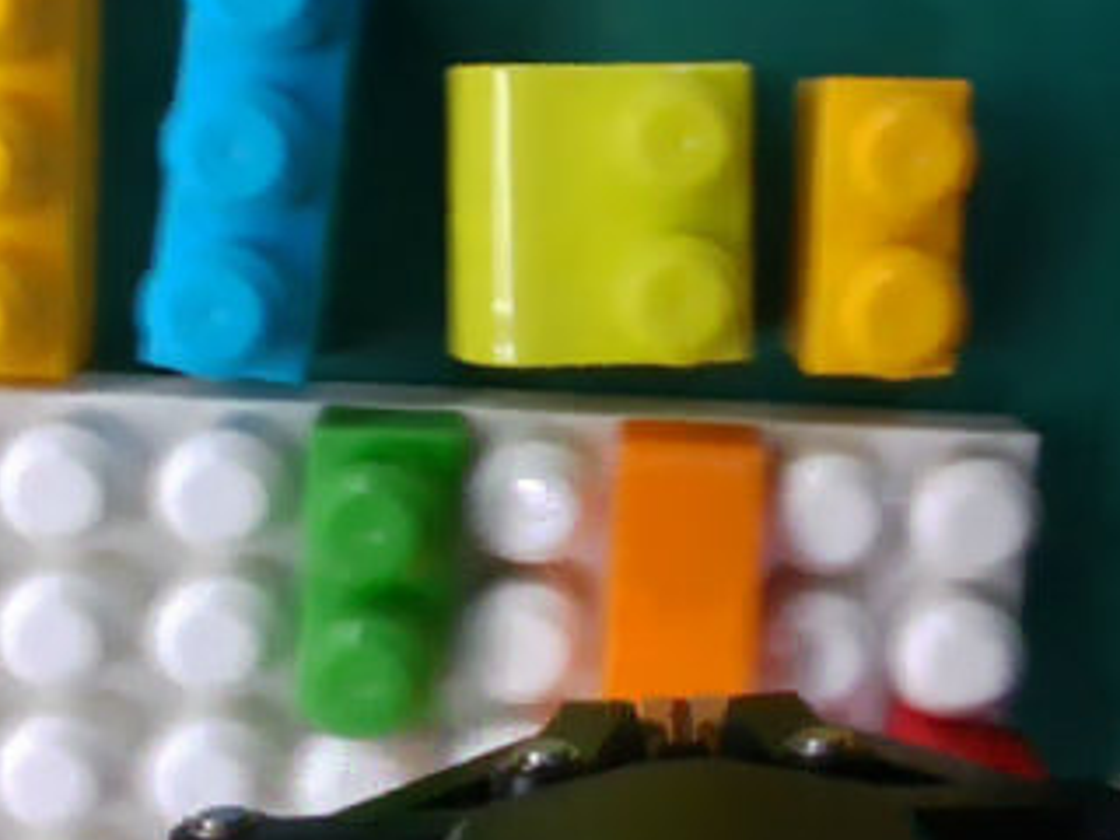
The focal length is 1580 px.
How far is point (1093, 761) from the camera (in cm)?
40.0
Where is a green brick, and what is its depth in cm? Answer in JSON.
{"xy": [379, 572], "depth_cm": 31.5}
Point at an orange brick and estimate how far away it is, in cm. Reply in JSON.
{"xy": [687, 554], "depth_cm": 32.9}
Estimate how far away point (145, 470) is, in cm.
34.0
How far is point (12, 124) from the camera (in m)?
0.32
